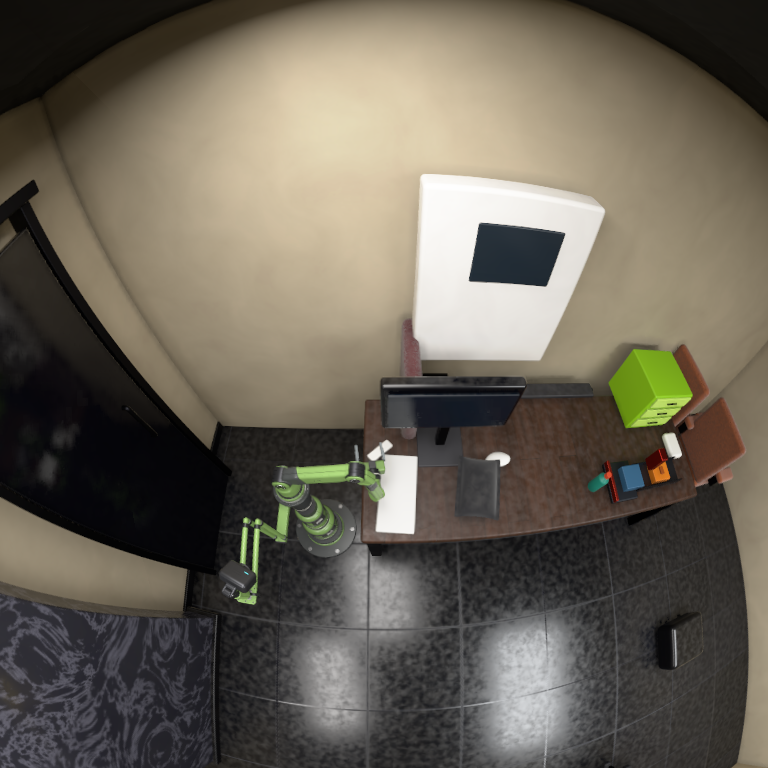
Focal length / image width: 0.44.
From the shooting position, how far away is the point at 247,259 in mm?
1347

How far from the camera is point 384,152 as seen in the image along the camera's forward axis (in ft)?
3.232

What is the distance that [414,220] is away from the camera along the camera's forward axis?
1.217m

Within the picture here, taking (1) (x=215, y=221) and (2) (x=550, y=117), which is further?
(1) (x=215, y=221)

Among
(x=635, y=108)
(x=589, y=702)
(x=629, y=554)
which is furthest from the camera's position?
(x=629, y=554)

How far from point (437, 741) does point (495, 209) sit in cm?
288.6

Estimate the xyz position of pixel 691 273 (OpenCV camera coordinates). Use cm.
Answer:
(173.3, -62.3, 124.7)

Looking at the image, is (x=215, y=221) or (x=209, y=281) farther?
(x=209, y=281)

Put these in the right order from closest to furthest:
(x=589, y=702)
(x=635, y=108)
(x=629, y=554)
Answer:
1. (x=635, y=108)
2. (x=589, y=702)
3. (x=629, y=554)

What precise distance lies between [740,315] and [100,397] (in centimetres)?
390.9

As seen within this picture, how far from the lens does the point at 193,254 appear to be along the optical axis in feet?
4.243

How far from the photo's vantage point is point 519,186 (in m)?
0.962

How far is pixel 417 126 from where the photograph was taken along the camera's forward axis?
90.0 cm

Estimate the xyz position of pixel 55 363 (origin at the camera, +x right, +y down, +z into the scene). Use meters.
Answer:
(-1.243, -0.078, 0.830)

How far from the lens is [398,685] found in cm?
151.0

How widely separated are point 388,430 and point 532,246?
115.1cm

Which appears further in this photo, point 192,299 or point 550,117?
point 192,299

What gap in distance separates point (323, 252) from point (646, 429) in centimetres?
218.8

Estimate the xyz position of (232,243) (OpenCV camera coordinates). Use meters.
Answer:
(-0.661, -0.613, 1.271)

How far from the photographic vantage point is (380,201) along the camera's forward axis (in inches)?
45.27

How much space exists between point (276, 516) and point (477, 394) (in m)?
1.728

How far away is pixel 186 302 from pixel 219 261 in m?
0.368

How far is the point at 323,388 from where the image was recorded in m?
2.168
